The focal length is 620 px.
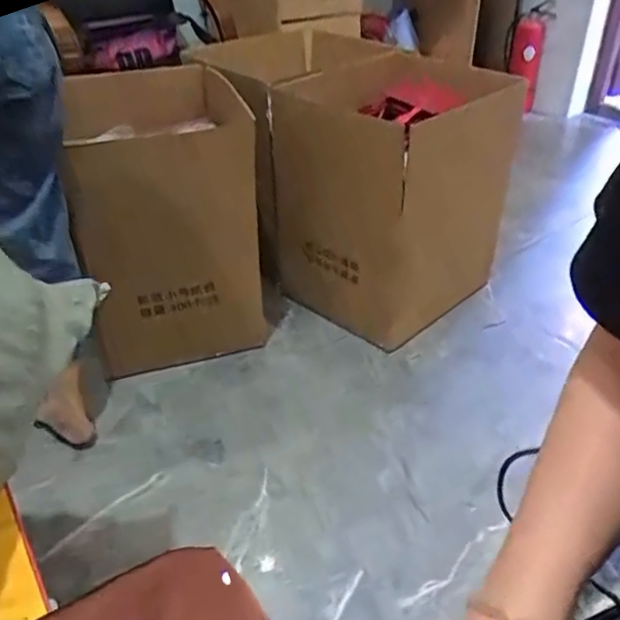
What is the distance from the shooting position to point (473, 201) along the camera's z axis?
5.198 ft

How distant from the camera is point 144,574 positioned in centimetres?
47.1

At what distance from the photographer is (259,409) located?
1359 millimetres

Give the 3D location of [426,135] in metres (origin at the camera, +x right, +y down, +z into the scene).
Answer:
(0.233, -0.350, 1.251)

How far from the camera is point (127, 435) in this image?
51.75 inches

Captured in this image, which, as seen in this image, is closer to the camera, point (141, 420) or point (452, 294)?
point (141, 420)

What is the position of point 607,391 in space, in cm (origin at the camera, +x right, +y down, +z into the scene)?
(18.4, 5.1, 38.5)

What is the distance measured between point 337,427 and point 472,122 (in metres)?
0.735

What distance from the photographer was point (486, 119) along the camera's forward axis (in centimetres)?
142.9

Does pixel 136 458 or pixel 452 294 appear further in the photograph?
pixel 452 294

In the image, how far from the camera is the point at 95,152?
1.103 meters

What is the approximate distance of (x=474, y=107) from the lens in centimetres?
137.6

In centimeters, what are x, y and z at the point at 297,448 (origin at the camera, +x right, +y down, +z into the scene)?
(-2.5, 29.0, 130.3)

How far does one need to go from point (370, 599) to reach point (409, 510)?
0.256m

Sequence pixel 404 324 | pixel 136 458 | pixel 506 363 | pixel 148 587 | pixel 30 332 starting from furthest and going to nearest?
1. pixel 404 324
2. pixel 506 363
3. pixel 136 458
4. pixel 30 332
5. pixel 148 587

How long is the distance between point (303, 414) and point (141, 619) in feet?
3.036

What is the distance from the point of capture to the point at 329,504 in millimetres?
1209

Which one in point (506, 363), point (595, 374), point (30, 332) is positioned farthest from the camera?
point (506, 363)

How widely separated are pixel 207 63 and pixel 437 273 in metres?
0.771

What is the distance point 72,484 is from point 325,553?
1.721ft

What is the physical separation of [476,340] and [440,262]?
227mm

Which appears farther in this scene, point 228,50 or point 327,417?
point 228,50

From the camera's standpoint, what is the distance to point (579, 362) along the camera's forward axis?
414mm
